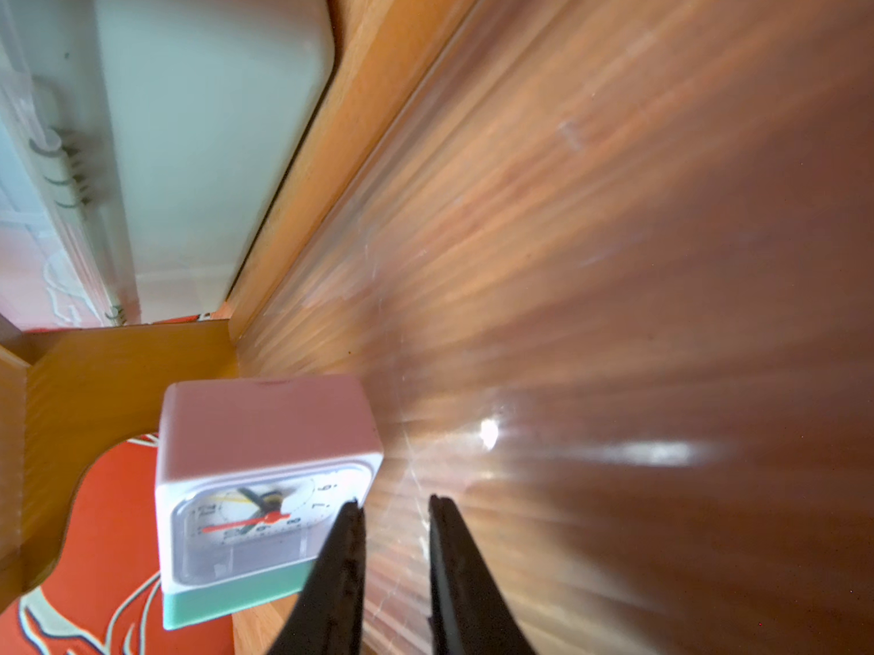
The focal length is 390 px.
- 10 centimetres wide hole, the teal cube clock pass or not
True or false?
= true
- What's the distance from my viewpoint to the teal cube clock in centimeters? Leave out the unit.
= 12.9
